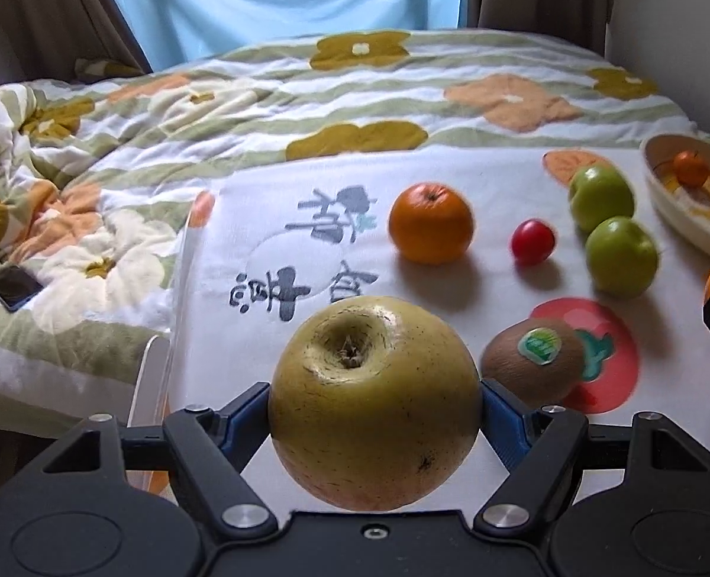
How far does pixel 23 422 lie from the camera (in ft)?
1.67

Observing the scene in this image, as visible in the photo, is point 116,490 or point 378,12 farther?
point 378,12

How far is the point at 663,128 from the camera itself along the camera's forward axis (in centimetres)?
73.5

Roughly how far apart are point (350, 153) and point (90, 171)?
0.58 metres

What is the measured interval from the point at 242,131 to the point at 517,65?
703 mm

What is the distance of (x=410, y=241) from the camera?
0.28 meters

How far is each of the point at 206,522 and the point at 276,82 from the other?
110.5 cm

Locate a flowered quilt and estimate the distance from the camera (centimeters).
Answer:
(87, 145), 85.2 centimeters

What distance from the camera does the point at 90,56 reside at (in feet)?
4.18

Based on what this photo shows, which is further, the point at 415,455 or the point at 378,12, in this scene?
the point at 378,12

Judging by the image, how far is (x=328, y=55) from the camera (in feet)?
3.55

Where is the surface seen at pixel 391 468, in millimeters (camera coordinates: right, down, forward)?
(9, 47, 109)

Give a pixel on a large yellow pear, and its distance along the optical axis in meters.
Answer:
(374,400), 0.109 meters

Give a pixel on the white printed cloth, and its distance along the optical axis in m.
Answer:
[265,209], 0.354 m

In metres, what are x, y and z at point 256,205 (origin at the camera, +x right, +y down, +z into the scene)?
(-0.082, -0.069, 0.358)

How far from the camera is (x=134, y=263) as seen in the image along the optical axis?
605 millimetres

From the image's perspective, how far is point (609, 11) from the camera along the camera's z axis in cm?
113.5

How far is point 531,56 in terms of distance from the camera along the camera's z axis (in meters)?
1.02

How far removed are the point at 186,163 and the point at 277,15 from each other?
90.8 centimetres

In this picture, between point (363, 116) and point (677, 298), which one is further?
point (363, 116)

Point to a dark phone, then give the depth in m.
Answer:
(15, 287), 0.595 m
